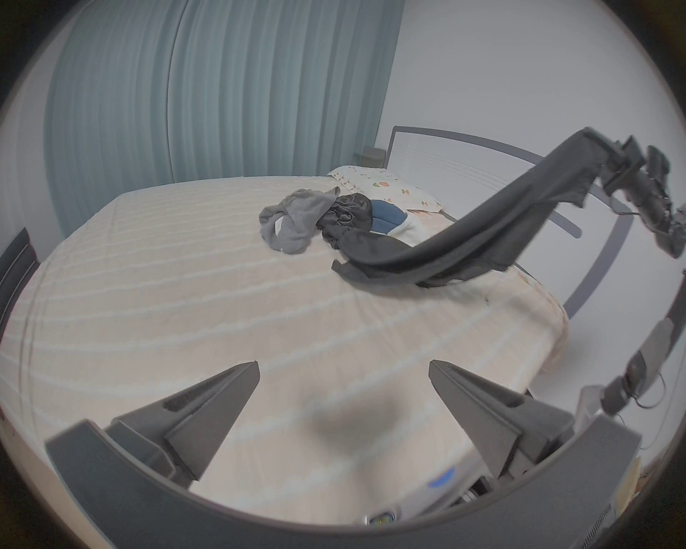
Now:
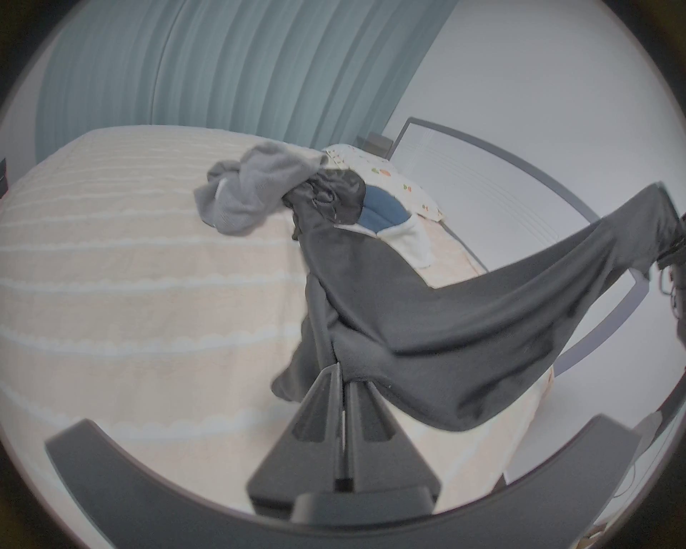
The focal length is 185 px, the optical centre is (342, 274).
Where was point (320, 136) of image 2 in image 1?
[322, 161]
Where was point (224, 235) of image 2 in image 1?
[289, 254]
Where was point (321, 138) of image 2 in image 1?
[323, 162]
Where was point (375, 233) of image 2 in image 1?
[385, 233]
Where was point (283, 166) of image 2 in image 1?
[315, 204]
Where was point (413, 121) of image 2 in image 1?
[398, 129]
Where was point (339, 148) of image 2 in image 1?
[342, 170]
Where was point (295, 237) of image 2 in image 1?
[334, 247]
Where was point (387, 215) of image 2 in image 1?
[391, 219]
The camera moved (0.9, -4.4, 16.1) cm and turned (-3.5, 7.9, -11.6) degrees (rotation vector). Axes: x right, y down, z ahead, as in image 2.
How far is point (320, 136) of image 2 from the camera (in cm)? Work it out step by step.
Same point in image 1: (322, 161)
Lens distortion: too large to triangulate
Depth ≈ 121.2 cm
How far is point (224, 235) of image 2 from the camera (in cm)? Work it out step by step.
Same point in image 1: (289, 254)
Lens distortion: too large to triangulate
Depth ≈ 24.7 cm
